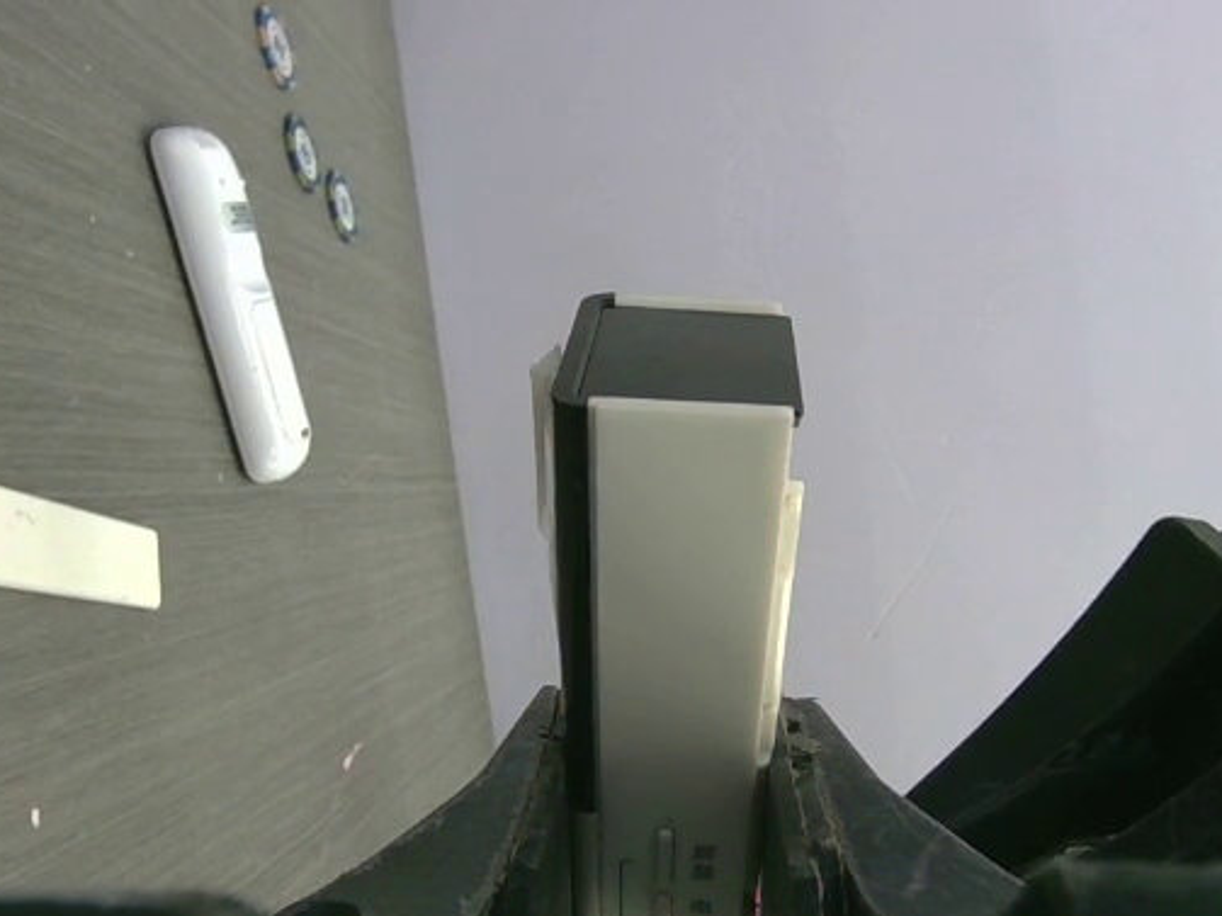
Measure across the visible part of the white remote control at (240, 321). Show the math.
True size ≈ 14.1 cm
Opposite edges: (186, 128), (284, 476)
Size in pixels = √((284 − 186)² + (476 − 128)²) = 362 px
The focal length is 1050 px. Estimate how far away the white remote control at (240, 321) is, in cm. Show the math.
Distance = focal length × true size / size in pixels = 1050 × 14.1 / 362 = 40.9 cm
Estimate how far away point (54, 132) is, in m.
0.345
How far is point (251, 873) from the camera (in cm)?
41.4
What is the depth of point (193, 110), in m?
0.442
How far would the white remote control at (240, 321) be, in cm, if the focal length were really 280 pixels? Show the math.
Distance = focal length × true size / size in pixels = 280 × 14.1 / 362 = 10.9 cm
